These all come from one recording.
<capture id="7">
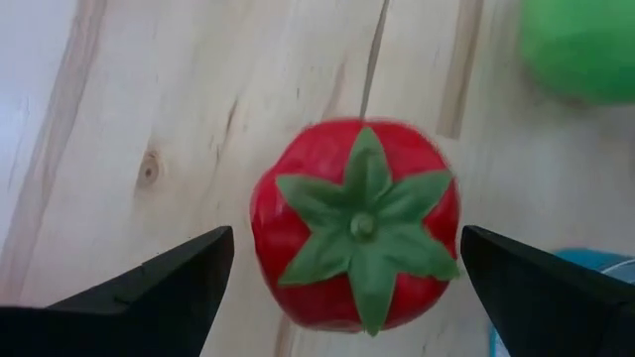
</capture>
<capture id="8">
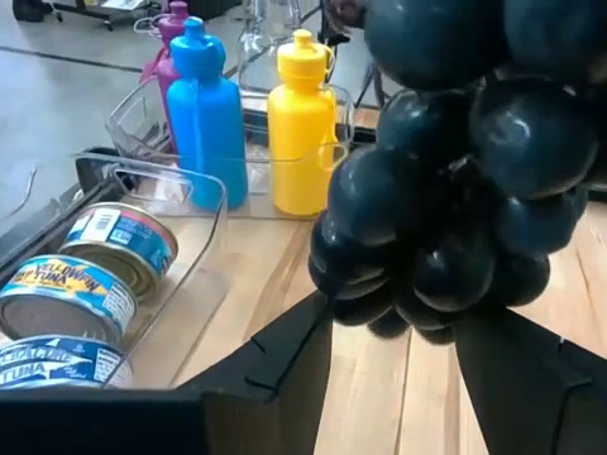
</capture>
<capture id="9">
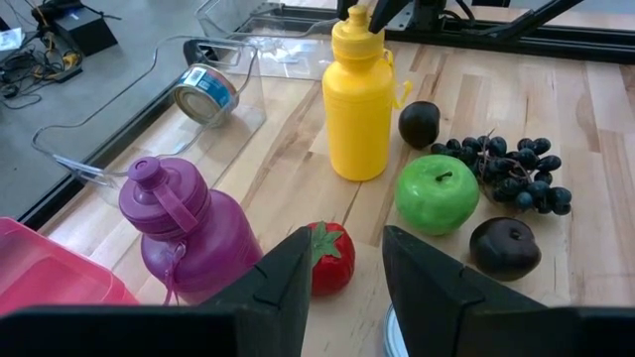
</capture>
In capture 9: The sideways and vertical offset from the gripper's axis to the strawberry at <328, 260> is 0.004 m to the left and 0.101 m down.
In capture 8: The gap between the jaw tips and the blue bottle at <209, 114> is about 0.360 m.
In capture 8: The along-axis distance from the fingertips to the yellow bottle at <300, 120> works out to 0.324 m.
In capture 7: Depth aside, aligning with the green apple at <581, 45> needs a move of 0.077 m to the right and 0.062 m up.
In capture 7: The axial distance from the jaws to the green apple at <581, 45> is 0.019 m.
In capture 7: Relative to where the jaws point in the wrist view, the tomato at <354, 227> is 0.018 m up.
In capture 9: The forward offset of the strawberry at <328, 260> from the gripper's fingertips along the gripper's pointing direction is 0.138 m.
